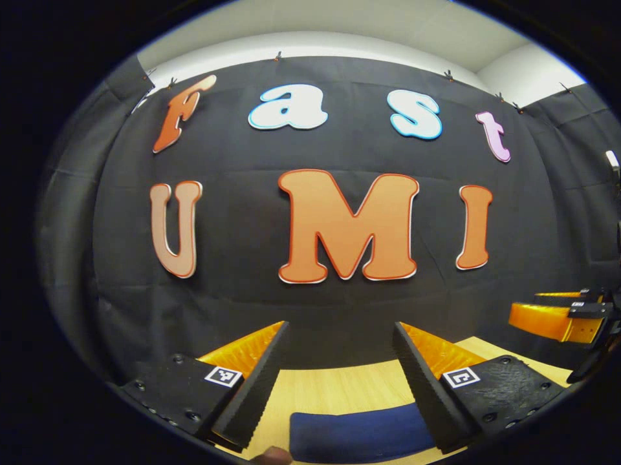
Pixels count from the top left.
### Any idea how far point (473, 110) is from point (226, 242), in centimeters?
distance from point (473, 110) to point (226, 242) is roughly 102.8 centimetres

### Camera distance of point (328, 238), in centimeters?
Point (328, 238) sits 49.4 centimetres from the camera.

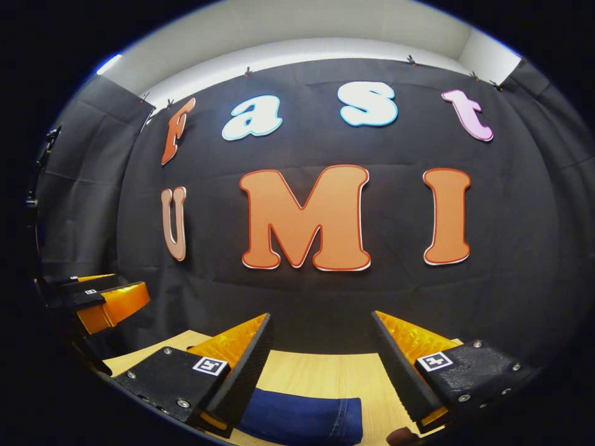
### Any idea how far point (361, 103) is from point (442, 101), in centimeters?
distance from point (361, 103) to point (442, 101) is roughly 32.3 centimetres

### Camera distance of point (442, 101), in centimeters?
Point (442, 101) sits 42.9 centimetres from the camera.

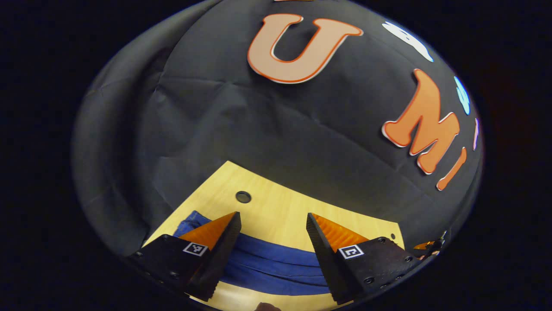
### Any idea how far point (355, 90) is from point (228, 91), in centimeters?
distance from point (355, 90) to point (228, 91) is roughly 36.2 centimetres

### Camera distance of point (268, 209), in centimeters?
Point (268, 209) sits 44.6 centimetres from the camera.

